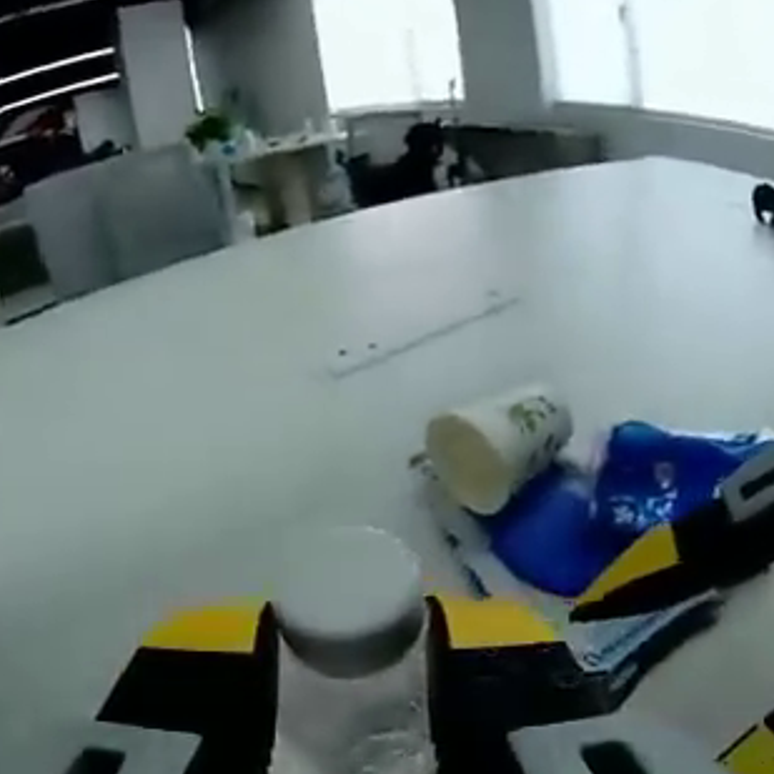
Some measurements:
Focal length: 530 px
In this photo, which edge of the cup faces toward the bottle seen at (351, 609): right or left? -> left
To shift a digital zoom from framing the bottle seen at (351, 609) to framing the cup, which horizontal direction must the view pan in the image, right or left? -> right
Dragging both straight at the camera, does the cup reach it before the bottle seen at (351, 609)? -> no
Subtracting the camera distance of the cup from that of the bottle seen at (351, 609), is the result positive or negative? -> negative
